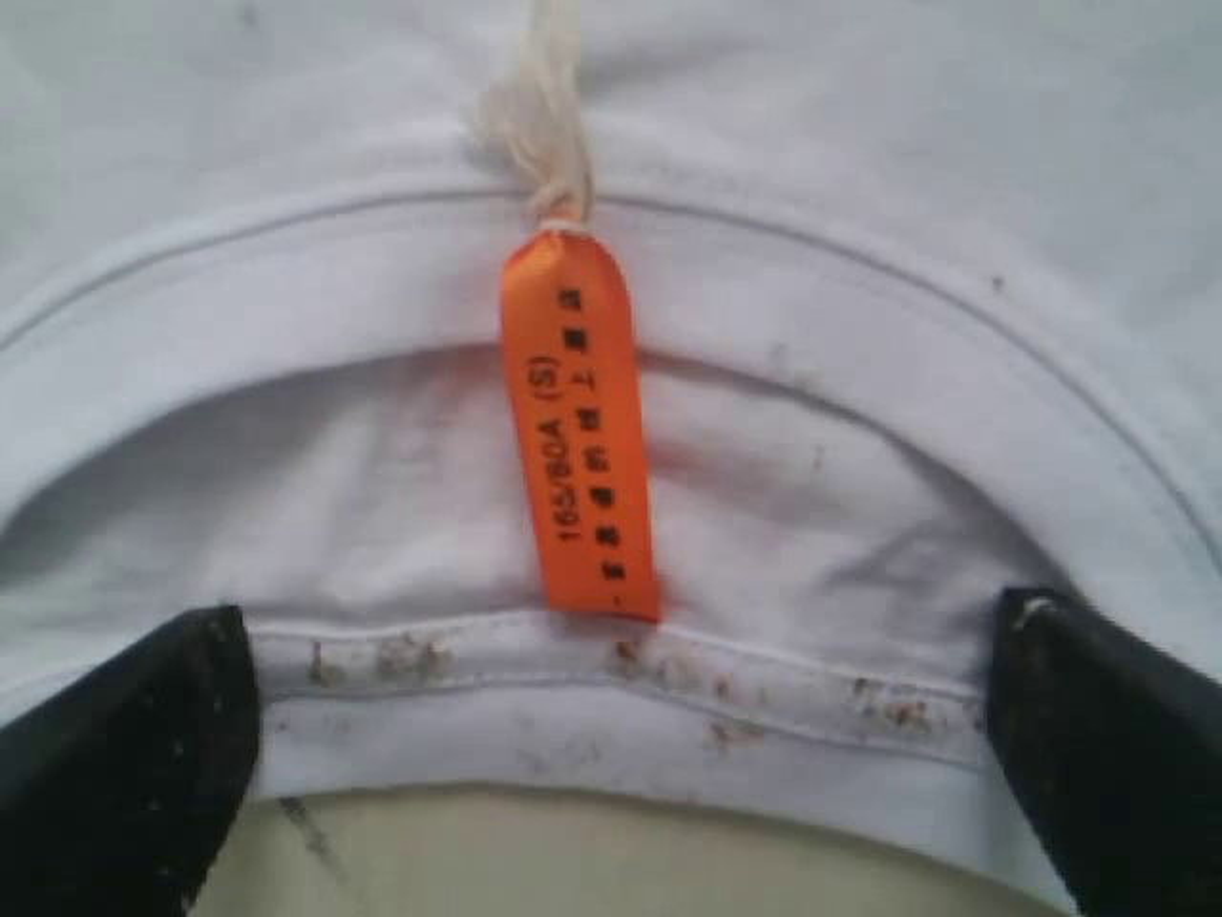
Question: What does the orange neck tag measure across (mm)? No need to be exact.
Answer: 15 mm.

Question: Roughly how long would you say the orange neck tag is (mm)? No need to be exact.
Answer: 48 mm.

